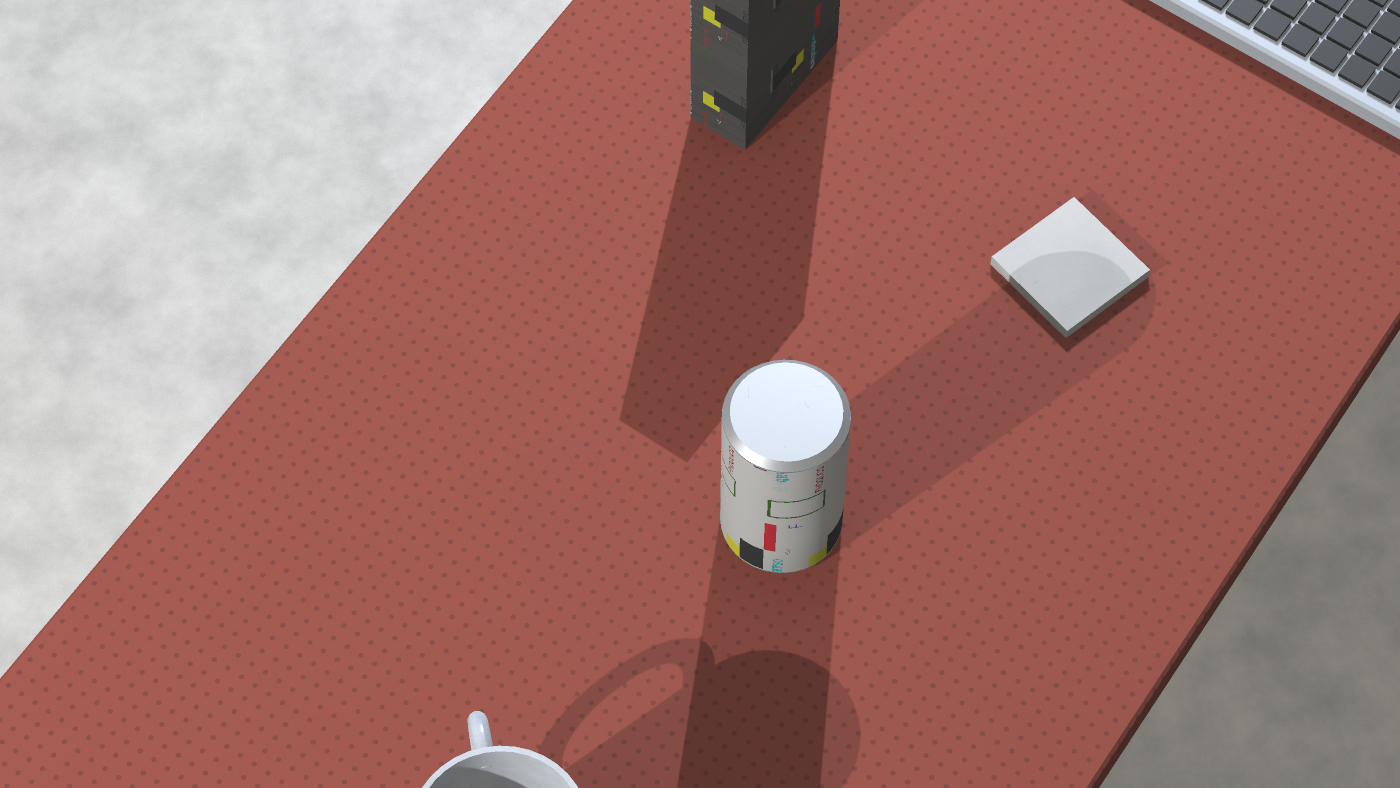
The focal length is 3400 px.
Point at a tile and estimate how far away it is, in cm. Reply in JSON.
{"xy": [1070, 267], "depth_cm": 191.2}
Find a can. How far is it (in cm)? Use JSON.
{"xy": [783, 465], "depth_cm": 172.2}
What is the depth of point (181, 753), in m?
1.773
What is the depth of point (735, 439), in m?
1.729
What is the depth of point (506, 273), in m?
1.919
